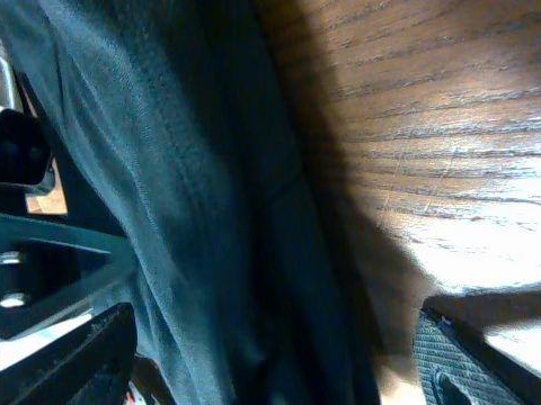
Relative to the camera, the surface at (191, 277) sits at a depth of 10.8 cm.
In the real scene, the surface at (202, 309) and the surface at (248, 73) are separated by 7.0 cm, point to point.
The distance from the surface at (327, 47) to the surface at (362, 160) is 2.9 cm.
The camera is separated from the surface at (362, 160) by 9.1 cm.
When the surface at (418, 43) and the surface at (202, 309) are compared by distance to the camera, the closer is the surface at (418, 43).
